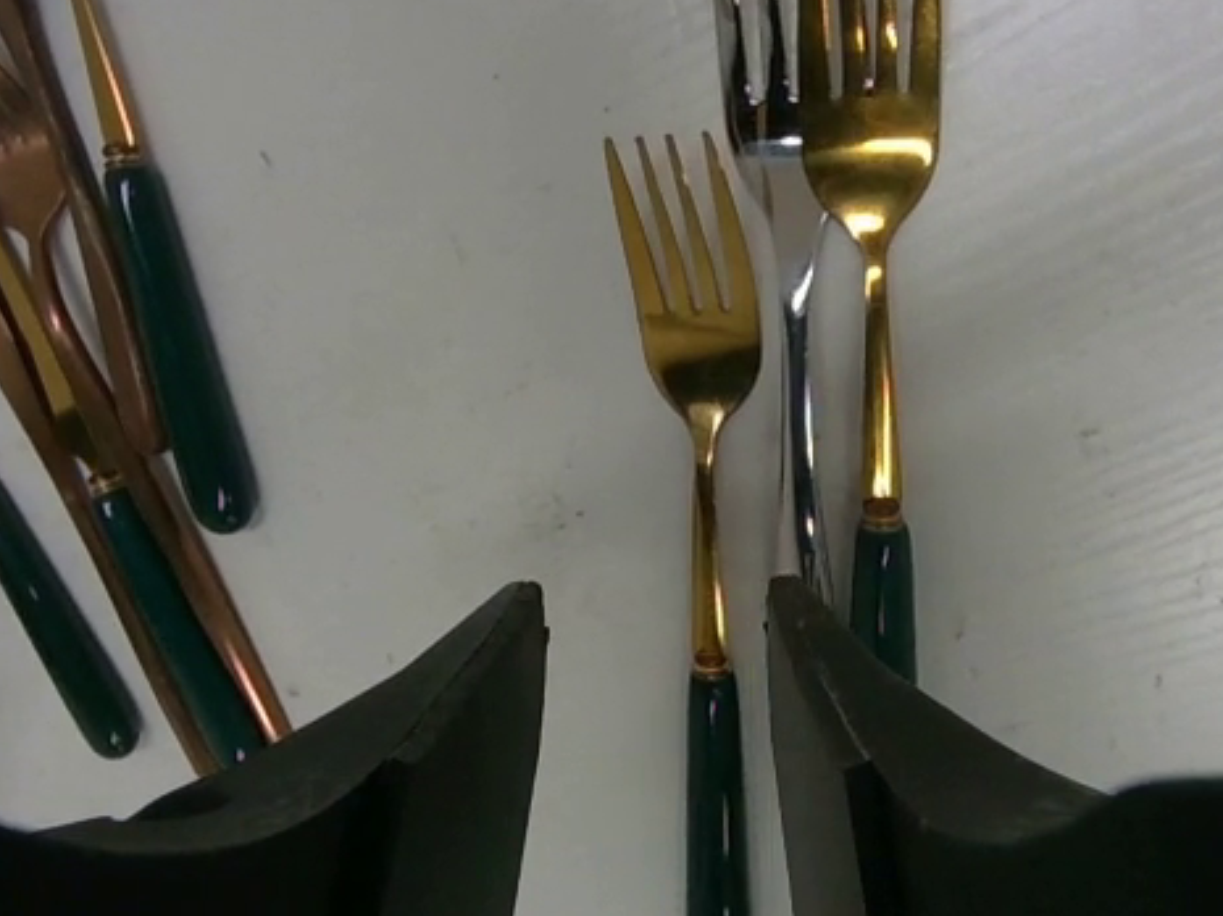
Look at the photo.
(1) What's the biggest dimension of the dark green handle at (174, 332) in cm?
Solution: 8 centimeters
